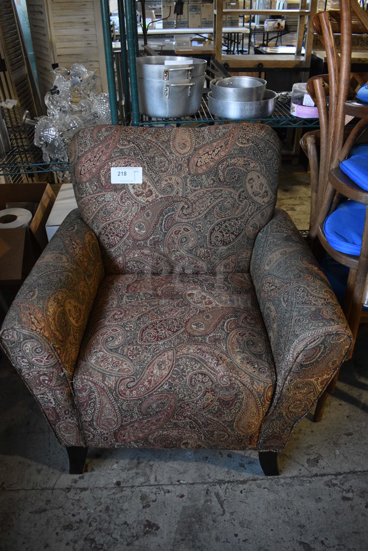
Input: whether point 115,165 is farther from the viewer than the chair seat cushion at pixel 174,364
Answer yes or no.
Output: yes
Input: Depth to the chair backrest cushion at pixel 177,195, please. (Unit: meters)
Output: Looks like 1.93 metres.
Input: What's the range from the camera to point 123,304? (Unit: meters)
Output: Around 1.84 metres.
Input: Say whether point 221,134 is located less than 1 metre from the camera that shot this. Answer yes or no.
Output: no
